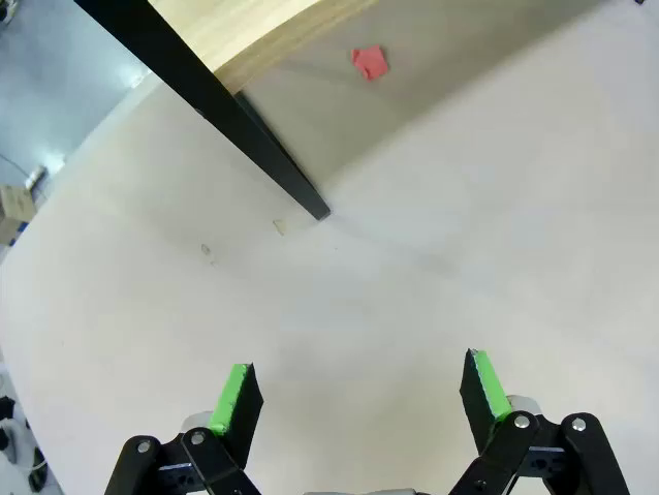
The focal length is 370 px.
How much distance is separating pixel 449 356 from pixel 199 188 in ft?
0.735

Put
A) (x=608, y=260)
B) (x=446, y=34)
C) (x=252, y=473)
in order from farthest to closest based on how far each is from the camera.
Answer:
(x=446, y=34) > (x=252, y=473) > (x=608, y=260)

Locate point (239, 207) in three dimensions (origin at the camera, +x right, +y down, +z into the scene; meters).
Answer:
(-0.068, -0.030, 0.275)

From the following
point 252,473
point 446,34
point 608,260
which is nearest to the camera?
point 608,260

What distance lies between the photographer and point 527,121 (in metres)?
0.244

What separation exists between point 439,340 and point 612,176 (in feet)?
0.607

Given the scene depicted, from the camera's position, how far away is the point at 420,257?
0.802 ft

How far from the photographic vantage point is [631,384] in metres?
0.199

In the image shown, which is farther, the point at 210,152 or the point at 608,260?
the point at 210,152

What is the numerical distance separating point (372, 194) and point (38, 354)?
370 mm

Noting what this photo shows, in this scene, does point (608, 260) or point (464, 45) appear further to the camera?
point (464, 45)

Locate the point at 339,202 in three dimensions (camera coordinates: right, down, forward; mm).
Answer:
(7, -32, 261)

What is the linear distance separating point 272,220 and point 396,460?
19.2cm

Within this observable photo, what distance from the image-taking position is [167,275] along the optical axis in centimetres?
27.7

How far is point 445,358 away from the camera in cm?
23.1

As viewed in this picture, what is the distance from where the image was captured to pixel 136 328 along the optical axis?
277 millimetres

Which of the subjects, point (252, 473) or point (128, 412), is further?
point (128, 412)

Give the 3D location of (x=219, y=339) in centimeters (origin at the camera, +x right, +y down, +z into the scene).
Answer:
(-8.1, 6.7, 26.2)

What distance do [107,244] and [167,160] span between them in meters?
0.093

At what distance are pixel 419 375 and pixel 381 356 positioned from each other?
29 millimetres

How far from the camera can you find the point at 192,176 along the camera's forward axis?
0.944ft

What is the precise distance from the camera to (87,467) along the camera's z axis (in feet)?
0.881

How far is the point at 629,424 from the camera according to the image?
193 mm
